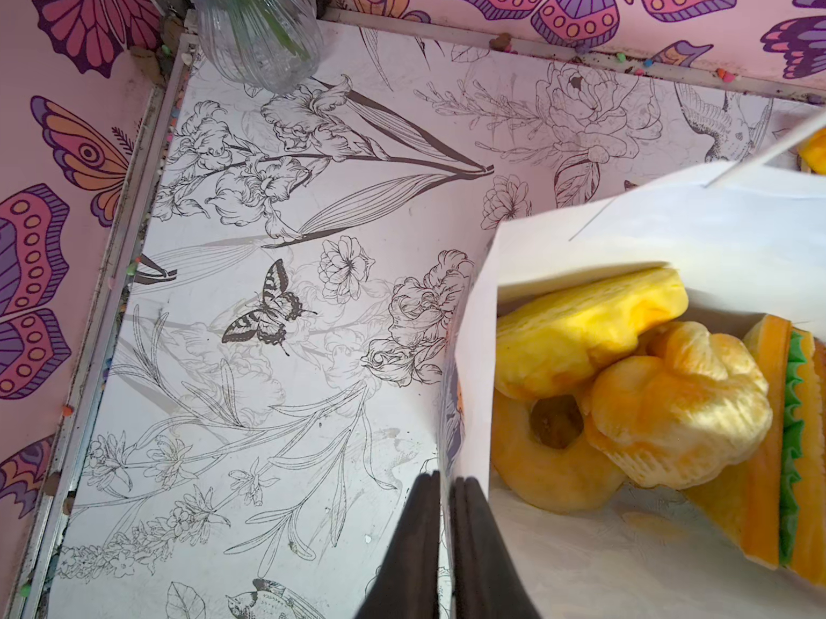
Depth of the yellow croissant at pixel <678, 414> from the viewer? 156mm from the camera.
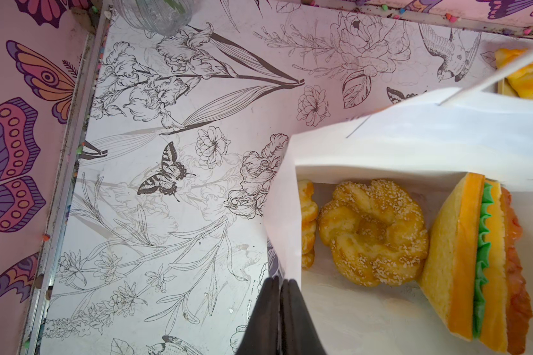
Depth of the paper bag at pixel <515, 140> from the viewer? 138mm from the camera.
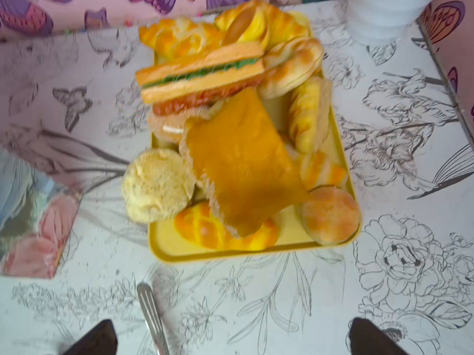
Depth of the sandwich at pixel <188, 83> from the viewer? 225mm from the camera.
